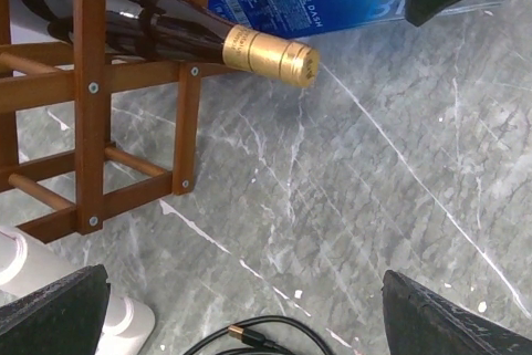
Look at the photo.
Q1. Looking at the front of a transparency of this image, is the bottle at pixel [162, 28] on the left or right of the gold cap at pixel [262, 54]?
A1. left

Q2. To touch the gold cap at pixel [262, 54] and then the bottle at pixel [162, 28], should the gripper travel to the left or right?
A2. left

